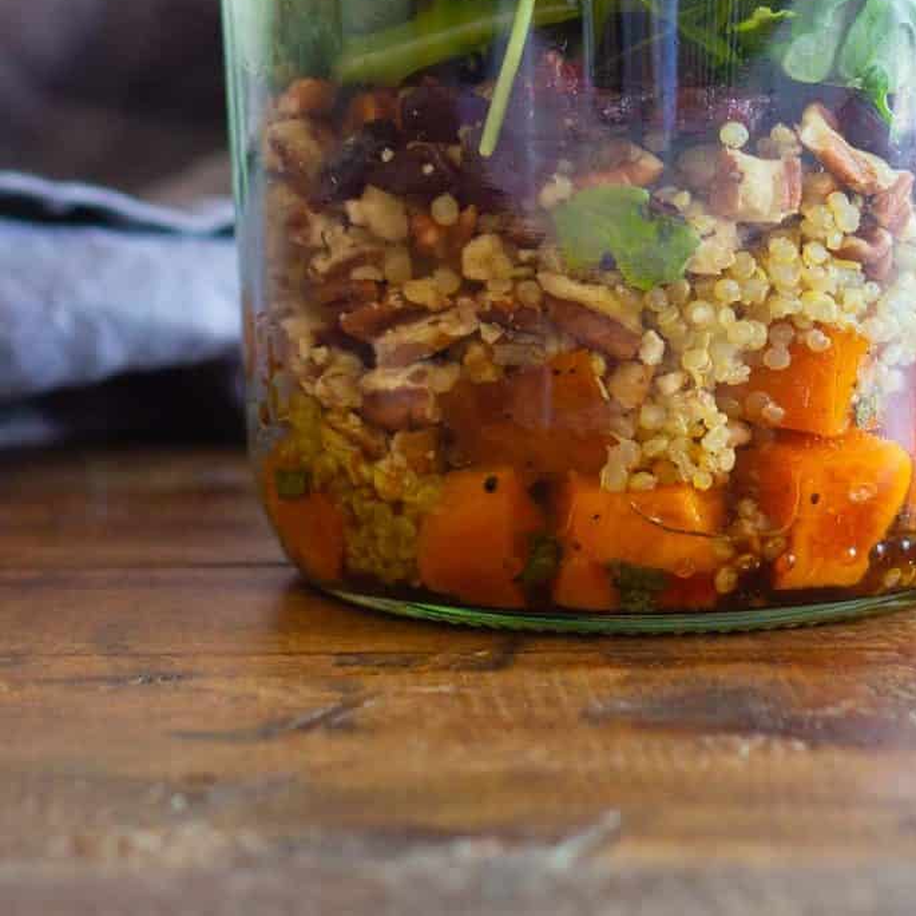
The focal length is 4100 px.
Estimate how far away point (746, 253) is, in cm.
45.8
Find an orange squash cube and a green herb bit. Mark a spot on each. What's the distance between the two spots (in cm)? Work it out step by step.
Orange squash cube: pixel (827, 502), depth ≈ 46.8 cm
Green herb bit: pixel (625, 234), depth ≈ 45.7 cm
Difference in the image plane ≈ 3.9 cm
Depth difference = 46.8 - 45.7 = 1.1 cm
Straight-line distance = √(difference in the image plane² + depth difference²) = √(3.9² + 1.1²) = 4.1 cm
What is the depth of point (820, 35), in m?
0.462
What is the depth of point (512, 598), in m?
0.471
